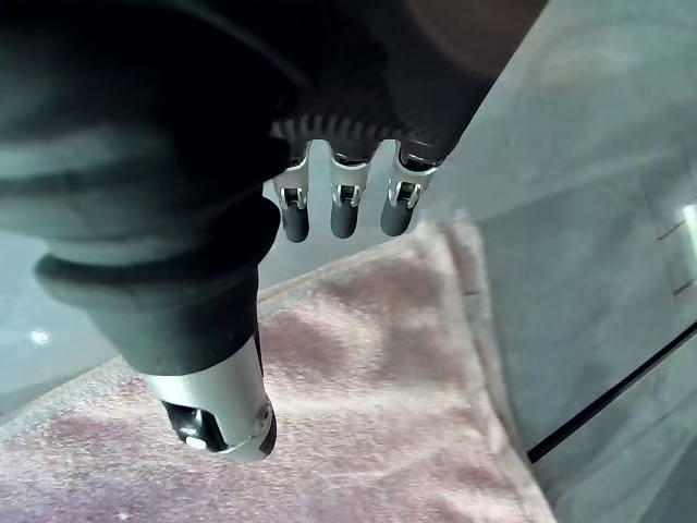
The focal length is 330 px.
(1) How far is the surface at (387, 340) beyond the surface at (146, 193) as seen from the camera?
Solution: Approx. 0.229 m.
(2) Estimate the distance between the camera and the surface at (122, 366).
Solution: Approx. 0.245 m.
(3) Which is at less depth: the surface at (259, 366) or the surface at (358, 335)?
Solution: The surface at (259, 366).
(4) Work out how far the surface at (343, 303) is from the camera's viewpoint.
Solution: Approx. 0.267 m.
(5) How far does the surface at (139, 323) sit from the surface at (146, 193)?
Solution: Approx. 0.026 m.
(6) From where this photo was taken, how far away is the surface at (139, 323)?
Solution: Approx. 0.060 m.
